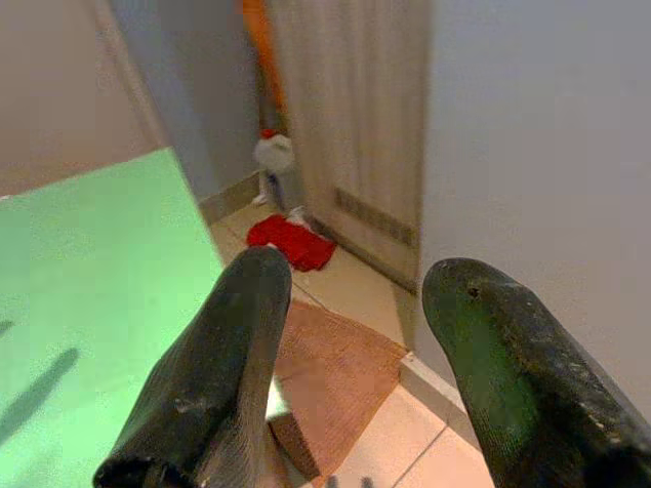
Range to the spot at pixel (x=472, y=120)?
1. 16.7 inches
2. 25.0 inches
1. 16.7 inches
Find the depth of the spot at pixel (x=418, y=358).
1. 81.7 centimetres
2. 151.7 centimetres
1. 81.7 centimetres
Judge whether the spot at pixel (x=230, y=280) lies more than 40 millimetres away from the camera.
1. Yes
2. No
1. Yes
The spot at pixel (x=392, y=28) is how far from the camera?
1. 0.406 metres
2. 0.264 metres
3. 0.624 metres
3. 0.624 metres
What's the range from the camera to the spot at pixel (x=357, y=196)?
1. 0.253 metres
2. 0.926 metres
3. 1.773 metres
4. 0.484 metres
2. 0.926 metres
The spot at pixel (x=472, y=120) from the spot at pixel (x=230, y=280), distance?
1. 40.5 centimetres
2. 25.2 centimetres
1. 40.5 centimetres
